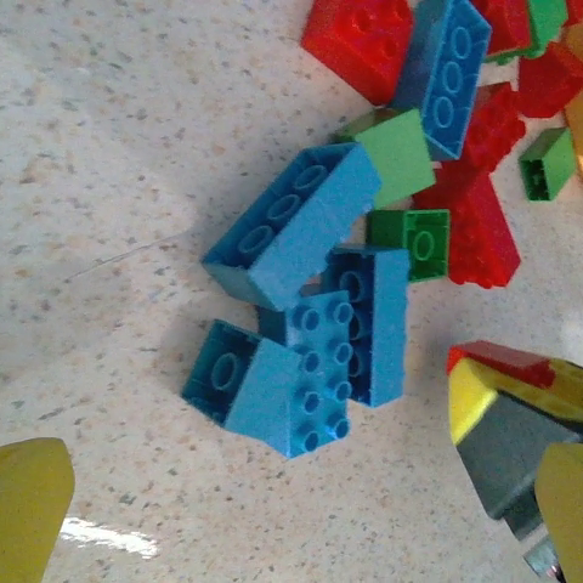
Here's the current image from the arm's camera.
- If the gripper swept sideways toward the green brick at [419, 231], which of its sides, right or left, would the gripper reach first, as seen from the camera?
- left
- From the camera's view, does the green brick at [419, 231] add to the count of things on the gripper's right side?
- yes
